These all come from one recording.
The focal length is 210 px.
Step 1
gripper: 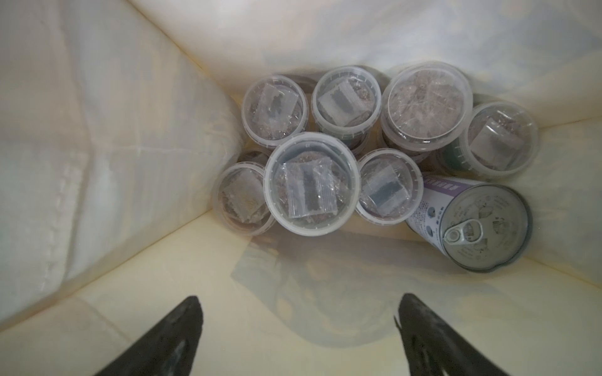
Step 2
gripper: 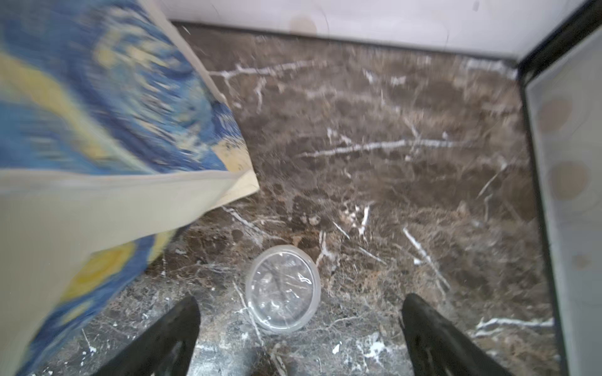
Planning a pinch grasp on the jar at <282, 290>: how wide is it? 8.0 cm.
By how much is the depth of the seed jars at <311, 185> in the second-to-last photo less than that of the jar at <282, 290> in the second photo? 6.5 cm.
